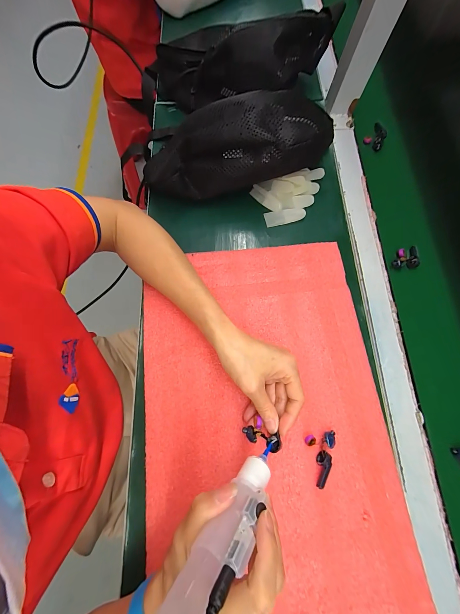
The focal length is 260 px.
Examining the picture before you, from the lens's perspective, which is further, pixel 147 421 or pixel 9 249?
pixel 147 421

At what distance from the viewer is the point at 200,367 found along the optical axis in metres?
0.30

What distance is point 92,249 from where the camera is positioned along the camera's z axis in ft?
0.96

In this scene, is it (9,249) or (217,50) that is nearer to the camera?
(9,249)

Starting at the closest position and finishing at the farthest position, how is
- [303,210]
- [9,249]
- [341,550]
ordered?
[9,249], [341,550], [303,210]

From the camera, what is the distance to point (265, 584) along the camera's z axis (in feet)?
0.48

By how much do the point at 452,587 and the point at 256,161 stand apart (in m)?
0.50

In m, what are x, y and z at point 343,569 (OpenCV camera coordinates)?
(0.109, 0.253, 0.248)

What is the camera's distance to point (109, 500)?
1.179 ft

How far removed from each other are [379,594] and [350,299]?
0.968 feet

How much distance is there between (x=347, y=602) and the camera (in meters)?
0.24

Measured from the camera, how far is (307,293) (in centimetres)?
33.6

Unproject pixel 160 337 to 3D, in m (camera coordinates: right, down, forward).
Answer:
(-0.085, 0.037, 0.316)

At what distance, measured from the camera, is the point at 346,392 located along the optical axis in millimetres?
299

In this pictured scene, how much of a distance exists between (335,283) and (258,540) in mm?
280

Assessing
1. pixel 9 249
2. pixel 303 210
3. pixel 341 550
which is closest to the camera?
pixel 9 249

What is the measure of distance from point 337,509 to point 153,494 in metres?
0.19

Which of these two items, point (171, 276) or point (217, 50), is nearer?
point (171, 276)

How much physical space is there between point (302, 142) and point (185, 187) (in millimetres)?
165

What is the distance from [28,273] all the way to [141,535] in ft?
0.90

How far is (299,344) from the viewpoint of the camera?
31.7 centimetres

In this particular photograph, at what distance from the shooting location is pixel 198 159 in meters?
0.33

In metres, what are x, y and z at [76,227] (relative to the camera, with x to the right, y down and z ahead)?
(-0.152, -0.079, 0.253)
